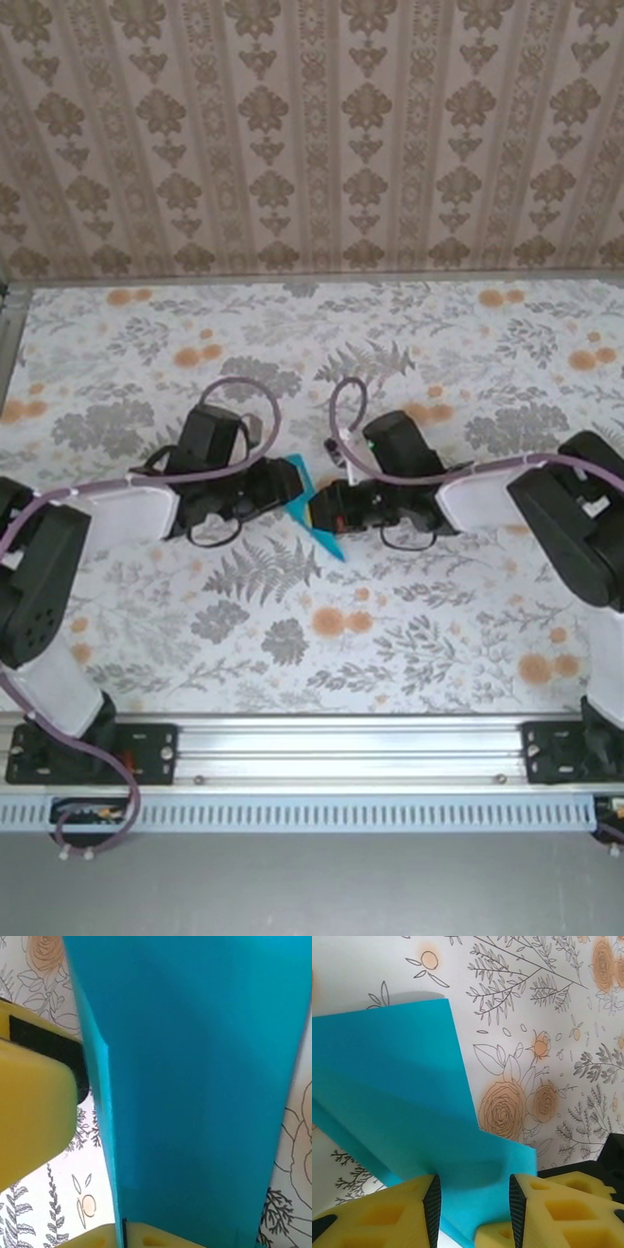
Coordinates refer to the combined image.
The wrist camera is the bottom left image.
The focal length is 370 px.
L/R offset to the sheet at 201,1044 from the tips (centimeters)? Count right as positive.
2.0
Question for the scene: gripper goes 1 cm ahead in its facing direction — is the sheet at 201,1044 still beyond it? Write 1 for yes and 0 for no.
1
